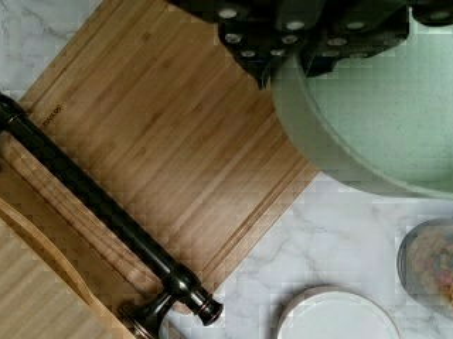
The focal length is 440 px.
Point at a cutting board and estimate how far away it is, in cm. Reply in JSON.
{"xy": [169, 127], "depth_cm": 47.5}
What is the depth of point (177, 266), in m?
0.393
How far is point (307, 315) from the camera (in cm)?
40.9
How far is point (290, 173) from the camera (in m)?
0.463
